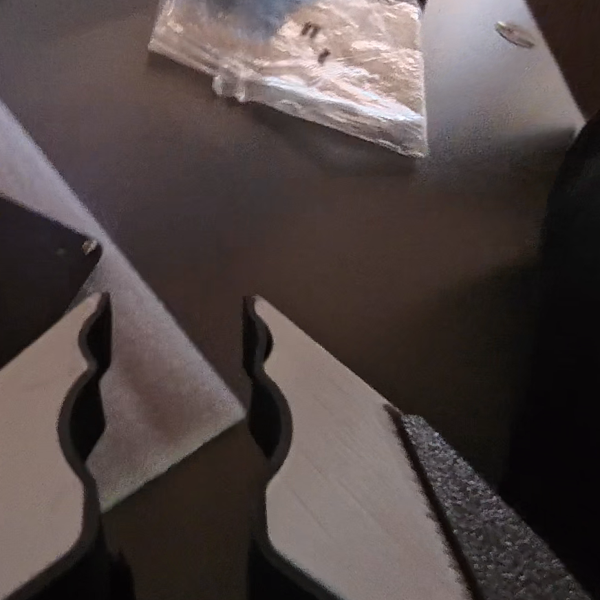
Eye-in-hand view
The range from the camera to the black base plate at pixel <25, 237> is 191 millimetres.
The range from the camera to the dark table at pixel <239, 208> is 263 millimetres.
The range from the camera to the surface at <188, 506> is 169 millimetres.
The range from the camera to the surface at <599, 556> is 208 millimetres.
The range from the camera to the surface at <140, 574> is 150 millimetres.
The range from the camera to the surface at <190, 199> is 255 millimetres.
